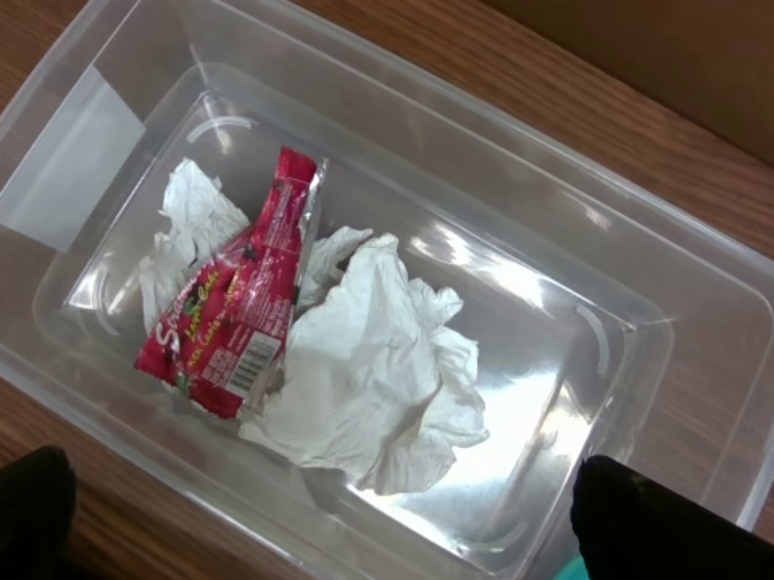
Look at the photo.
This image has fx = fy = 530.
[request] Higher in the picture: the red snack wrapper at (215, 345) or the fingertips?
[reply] The red snack wrapper at (215, 345) is higher in the picture.
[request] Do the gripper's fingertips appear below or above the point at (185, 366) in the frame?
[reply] In the frame, the gripper's fingertips are below the point at (185, 366).
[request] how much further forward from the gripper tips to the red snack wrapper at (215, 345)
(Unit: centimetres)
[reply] That'd be 15.4 cm.
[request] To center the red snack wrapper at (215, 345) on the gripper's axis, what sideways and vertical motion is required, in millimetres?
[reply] The sideways and vertical offset from the gripper's axis to the red snack wrapper at (215, 345) is 55 mm left and 68 mm down.
